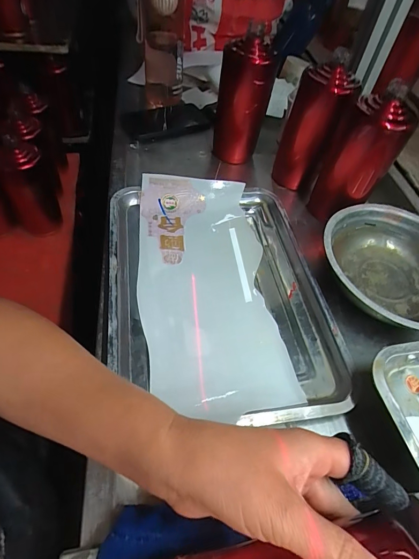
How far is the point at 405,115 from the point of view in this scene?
0.404 m

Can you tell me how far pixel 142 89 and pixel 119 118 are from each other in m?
0.114

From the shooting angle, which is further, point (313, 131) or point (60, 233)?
point (60, 233)

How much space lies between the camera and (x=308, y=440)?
0.194m

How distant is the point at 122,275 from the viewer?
0.387 metres

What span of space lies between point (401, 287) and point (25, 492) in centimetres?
49.4

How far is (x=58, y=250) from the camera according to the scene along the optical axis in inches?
27.62

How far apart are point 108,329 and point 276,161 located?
1.358 feet

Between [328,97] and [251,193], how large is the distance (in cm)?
17.6

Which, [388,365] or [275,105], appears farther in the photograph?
[275,105]

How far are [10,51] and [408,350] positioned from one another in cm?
108.2

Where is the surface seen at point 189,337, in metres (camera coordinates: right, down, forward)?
(-0.022, 0.064, 0.361)

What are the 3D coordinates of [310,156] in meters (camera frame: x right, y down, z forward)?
(0.166, -0.203, 0.532)

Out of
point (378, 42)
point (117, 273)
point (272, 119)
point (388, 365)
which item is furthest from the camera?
point (272, 119)

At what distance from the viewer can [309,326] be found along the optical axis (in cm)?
39.2

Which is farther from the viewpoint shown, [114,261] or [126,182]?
[126,182]

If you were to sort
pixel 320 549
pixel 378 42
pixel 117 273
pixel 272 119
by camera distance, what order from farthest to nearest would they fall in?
pixel 272 119 > pixel 378 42 > pixel 117 273 > pixel 320 549

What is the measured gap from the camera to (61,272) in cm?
71.3

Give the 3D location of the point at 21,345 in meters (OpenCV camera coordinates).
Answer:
(-0.140, 0.049, 0.240)

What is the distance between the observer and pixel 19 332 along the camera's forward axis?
0.811ft

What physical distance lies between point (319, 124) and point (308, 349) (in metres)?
0.354

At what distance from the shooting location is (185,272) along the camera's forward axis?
41.8 centimetres

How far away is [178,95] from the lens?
698mm
